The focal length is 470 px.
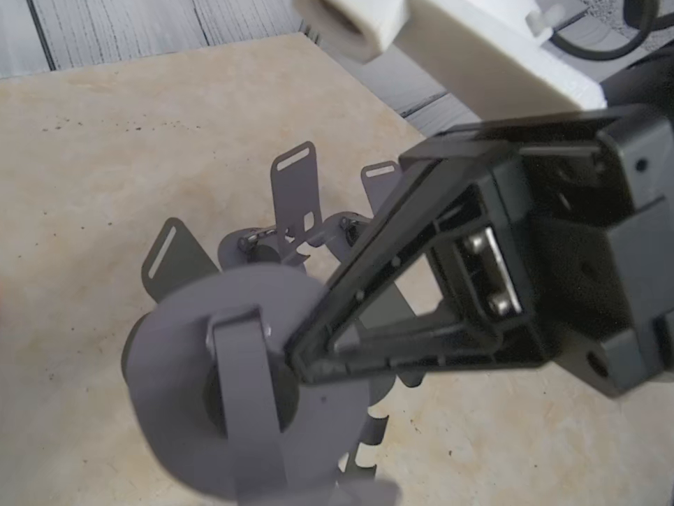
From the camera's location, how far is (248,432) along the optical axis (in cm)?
12.9

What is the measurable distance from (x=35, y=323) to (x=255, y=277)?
23.9cm

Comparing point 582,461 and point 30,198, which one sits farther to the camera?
point 582,461

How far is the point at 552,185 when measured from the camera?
0.138m

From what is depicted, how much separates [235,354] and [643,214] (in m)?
0.106

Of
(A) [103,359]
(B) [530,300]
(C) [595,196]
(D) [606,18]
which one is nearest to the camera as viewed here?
(C) [595,196]

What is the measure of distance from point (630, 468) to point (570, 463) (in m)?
0.076

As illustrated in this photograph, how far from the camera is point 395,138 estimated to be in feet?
2.333

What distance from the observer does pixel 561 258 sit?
14.1cm

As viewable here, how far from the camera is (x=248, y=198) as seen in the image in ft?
1.589

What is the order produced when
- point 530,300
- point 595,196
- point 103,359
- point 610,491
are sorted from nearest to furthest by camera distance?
point 595,196
point 530,300
point 103,359
point 610,491

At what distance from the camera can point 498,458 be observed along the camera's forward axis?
42.5cm

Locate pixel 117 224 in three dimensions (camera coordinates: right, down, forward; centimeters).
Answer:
(-19.3, -2.3, 38.6)

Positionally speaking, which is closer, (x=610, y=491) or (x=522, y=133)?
(x=522, y=133)

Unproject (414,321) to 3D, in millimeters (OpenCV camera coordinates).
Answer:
(25, 23, 170)

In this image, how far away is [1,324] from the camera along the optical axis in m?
0.285

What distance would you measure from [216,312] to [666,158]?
0.393ft

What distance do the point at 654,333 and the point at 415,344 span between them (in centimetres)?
6.1

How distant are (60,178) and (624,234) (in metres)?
0.415

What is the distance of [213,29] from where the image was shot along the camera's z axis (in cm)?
65.1

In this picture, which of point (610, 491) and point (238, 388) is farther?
point (610, 491)

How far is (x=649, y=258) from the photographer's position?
125 millimetres

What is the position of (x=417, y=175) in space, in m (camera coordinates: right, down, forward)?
(0.025, -0.023, 0.162)
